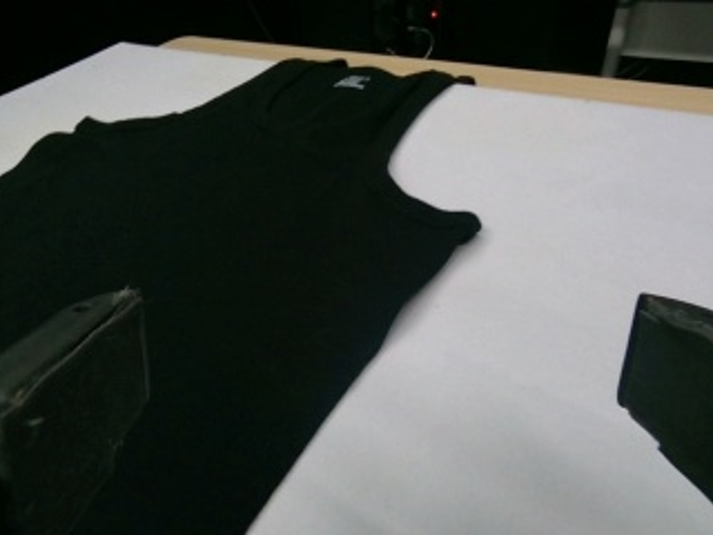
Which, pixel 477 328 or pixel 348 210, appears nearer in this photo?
pixel 477 328

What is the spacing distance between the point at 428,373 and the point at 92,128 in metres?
0.396

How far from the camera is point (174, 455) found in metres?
0.188

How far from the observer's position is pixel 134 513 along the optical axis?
0.174 meters

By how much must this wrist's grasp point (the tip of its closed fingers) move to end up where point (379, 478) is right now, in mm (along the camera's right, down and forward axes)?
(5, 71, 65)

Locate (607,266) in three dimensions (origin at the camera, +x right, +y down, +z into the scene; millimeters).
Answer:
(124, -1, 245)

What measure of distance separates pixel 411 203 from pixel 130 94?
1.244 feet

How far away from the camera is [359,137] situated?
0.364 metres

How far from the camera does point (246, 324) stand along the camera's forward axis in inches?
9.31

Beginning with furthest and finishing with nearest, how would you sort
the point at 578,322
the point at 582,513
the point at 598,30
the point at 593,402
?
the point at 598,30, the point at 578,322, the point at 593,402, the point at 582,513

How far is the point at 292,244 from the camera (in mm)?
280

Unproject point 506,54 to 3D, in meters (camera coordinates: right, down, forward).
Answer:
(0.469, -0.667, 1.533)

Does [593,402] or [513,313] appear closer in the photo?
[593,402]

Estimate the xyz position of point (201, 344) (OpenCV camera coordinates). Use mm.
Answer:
(-74, 37, 229)

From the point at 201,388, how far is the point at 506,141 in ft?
0.858

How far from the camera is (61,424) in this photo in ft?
0.203

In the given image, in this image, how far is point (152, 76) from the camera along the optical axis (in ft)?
1.765

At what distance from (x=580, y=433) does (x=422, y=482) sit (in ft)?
0.203

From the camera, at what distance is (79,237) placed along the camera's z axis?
311 mm

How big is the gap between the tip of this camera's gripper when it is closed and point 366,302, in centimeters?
12.9

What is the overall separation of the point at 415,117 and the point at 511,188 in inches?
4.65

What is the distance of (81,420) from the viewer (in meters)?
0.066

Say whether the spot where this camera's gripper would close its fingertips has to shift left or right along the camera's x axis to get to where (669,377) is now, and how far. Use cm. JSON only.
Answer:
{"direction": "right", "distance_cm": 4.8}

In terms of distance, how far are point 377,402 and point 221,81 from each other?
0.416 m

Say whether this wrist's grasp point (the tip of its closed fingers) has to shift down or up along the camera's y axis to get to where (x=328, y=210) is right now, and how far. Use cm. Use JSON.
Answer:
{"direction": "up", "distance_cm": 4.2}

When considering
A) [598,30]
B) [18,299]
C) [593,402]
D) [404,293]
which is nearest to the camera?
[593,402]

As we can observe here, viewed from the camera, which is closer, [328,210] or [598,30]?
[328,210]
